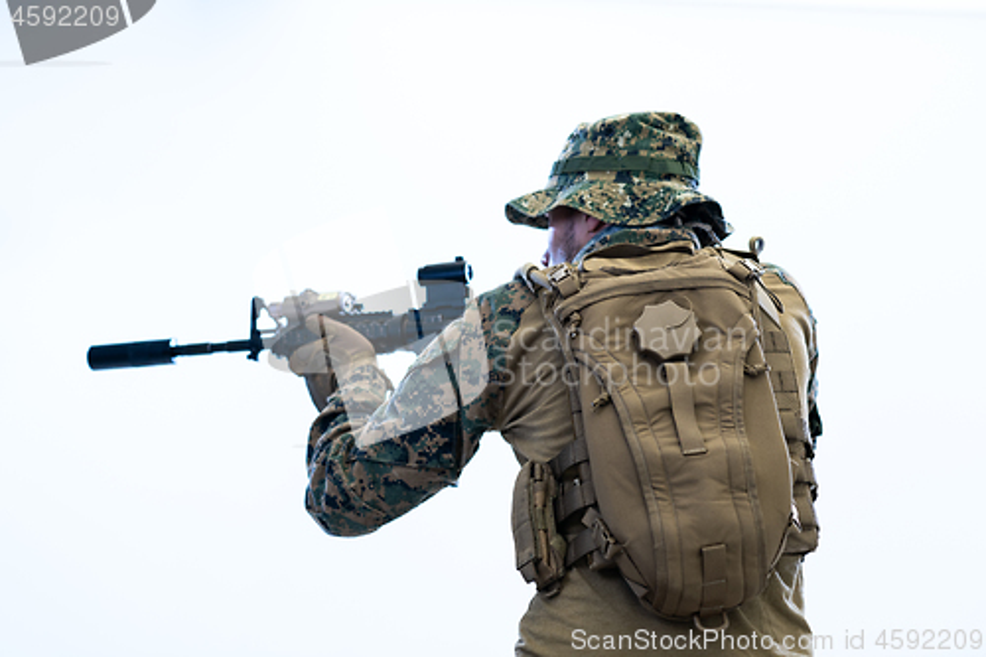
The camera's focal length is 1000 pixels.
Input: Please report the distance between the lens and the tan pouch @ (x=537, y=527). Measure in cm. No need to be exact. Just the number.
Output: 123
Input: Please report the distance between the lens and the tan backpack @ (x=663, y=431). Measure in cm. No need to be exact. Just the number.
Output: 116
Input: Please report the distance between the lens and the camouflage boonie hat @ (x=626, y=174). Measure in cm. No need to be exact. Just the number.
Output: 139
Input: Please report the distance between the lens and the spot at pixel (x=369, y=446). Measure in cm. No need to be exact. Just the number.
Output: 128
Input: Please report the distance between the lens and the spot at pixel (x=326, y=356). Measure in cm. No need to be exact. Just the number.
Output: 164
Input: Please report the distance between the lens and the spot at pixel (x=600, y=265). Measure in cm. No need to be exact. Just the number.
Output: 124
